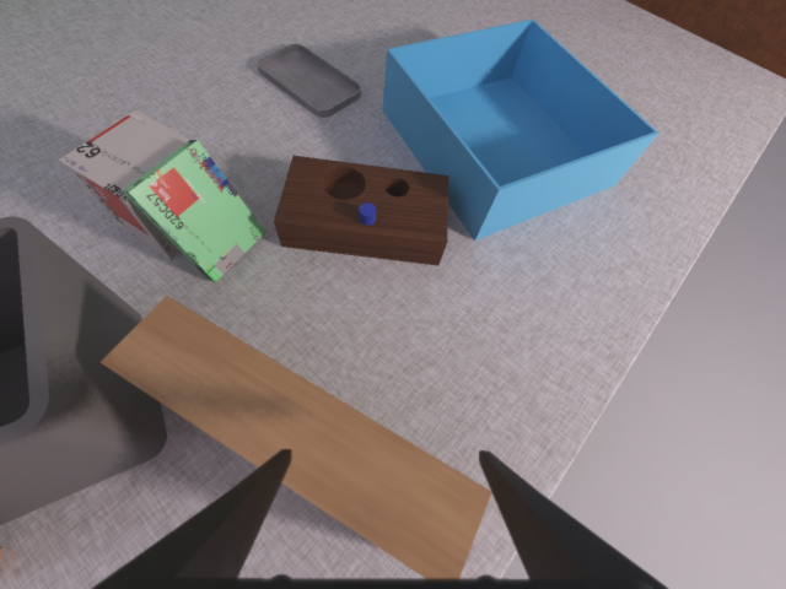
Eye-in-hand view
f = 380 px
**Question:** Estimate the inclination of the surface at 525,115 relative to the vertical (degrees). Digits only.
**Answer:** 90

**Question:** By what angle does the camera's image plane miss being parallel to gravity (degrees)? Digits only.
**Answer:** 62

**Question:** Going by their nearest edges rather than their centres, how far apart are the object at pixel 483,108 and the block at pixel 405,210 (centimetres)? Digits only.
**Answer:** 0.7

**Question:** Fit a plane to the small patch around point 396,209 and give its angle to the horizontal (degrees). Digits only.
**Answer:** 0

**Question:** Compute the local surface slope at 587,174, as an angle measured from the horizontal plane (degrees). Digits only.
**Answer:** 90

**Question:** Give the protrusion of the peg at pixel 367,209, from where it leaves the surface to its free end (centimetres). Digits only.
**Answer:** 1.3

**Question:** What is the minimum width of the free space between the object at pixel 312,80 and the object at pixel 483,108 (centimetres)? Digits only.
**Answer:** 3.6

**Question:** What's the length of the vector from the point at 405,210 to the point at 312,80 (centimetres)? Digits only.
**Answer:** 26.8

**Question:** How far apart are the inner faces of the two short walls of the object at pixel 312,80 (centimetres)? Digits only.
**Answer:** 12.7

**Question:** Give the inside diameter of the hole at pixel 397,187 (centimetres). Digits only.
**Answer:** 2.4

